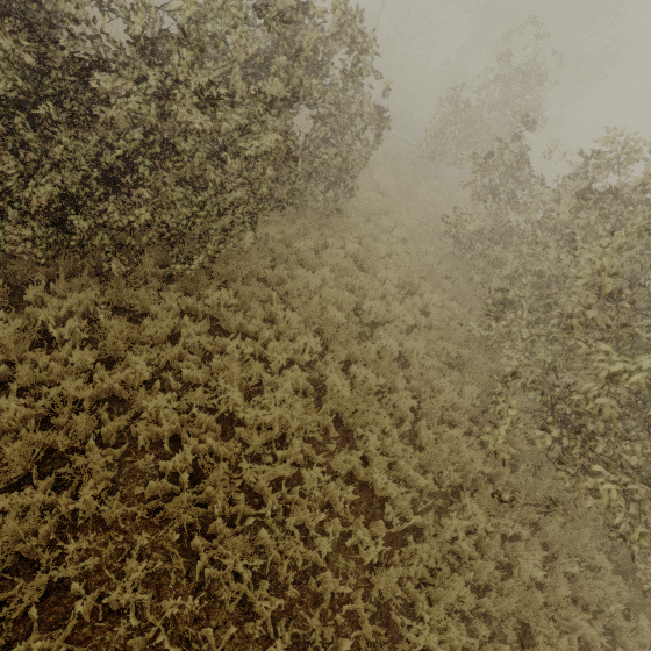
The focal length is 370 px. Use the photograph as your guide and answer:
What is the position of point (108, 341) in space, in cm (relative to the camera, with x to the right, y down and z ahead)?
(-330, 25, 585)

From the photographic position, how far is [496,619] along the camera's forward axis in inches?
200

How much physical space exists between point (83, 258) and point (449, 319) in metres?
8.19

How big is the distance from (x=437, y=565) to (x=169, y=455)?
4051 millimetres

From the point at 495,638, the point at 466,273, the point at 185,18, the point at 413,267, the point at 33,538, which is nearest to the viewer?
the point at 33,538

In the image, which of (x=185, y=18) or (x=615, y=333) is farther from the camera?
(x=185, y=18)

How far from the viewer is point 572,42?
78.0 ft

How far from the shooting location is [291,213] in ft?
34.2

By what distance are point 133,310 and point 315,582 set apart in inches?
212

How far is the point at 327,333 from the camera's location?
7778 mm

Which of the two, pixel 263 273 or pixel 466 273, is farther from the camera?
pixel 466 273

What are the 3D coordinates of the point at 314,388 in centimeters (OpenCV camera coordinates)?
(-19, 119, 695)

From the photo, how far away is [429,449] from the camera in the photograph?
20.5ft

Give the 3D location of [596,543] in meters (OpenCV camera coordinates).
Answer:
(4.50, 3.61, 5.87)

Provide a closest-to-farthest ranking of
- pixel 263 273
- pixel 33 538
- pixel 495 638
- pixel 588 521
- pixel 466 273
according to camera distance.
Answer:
pixel 33 538 → pixel 495 638 → pixel 588 521 → pixel 263 273 → pixel 466 273

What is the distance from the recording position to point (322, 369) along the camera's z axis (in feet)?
23.3

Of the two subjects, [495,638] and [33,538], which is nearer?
[33,538]

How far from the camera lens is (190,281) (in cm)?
734

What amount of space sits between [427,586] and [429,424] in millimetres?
2716

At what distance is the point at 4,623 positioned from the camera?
3791mm

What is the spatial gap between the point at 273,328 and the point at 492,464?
187 inches
